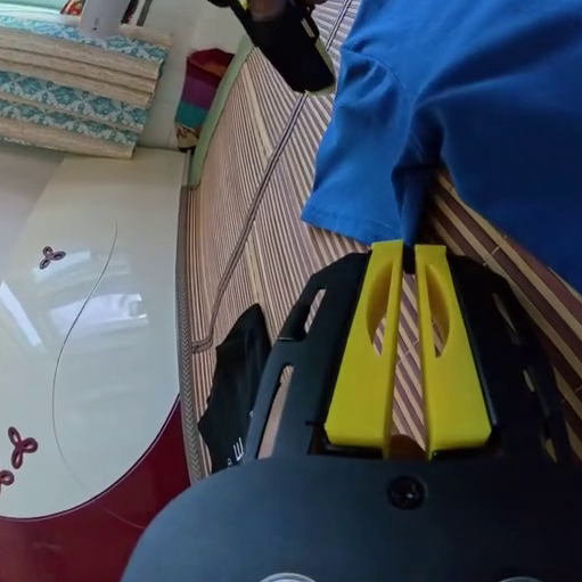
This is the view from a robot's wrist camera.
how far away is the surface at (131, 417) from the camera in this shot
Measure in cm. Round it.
123
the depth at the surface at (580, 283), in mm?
146
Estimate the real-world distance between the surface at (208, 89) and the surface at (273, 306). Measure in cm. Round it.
218
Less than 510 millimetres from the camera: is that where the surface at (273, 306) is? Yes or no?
no
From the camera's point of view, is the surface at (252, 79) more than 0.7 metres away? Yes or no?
yes
